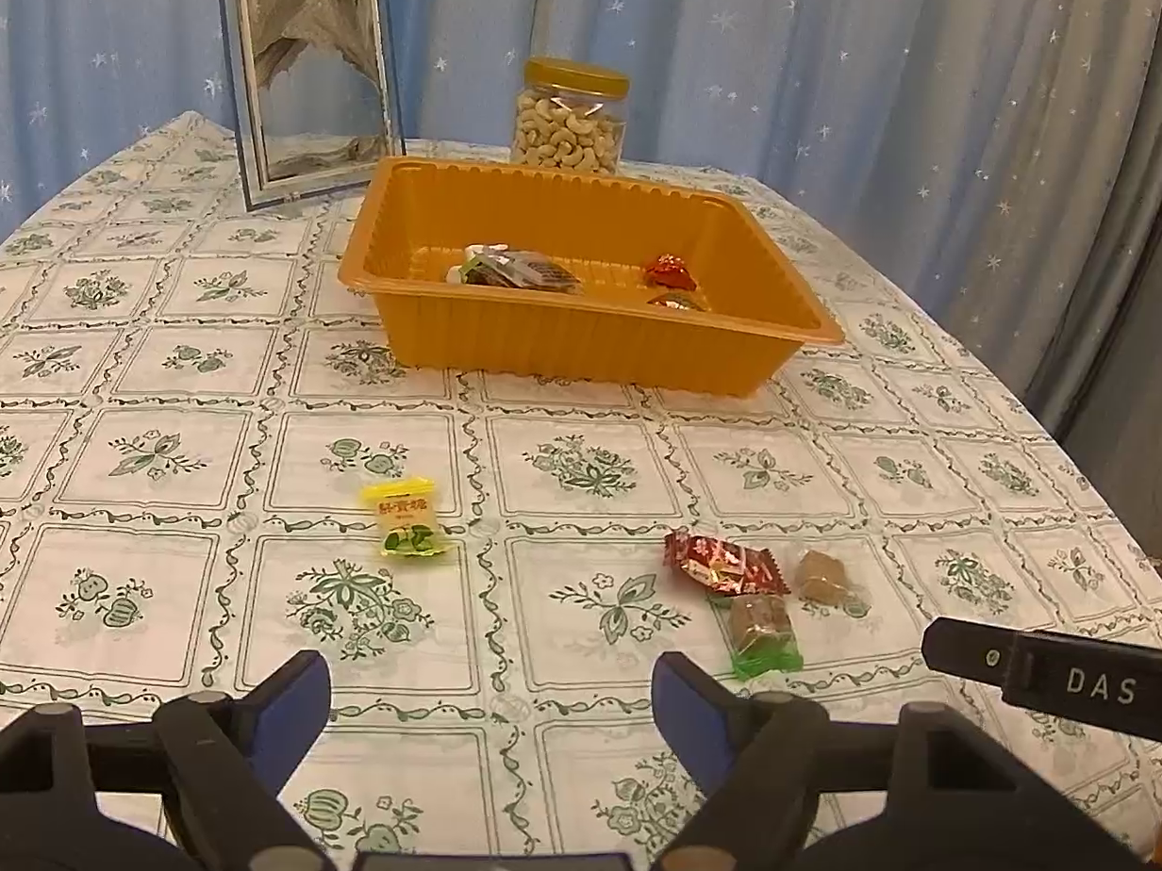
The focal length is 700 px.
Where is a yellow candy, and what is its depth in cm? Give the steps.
Location: (406, 518)
Opposite edges: (377, 525), (435, 514)
Size in the image = sqrt((435 - 377)^2 + (525 - 514)^2) = 59 px
Actual size: about 2.4 cm
Distance from the camera = focal length * actual size / size in the image = 700 * 2.4 / 59 = 28.5 cm
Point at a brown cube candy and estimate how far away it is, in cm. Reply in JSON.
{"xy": [823, 576], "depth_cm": 27.6}
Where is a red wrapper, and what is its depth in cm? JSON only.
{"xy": [719, 562], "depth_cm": 27.1}
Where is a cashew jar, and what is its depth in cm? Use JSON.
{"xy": [571, 118], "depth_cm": 52.9}
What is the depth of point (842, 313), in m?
0.508
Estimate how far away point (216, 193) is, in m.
0.556
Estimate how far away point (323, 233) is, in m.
0.504
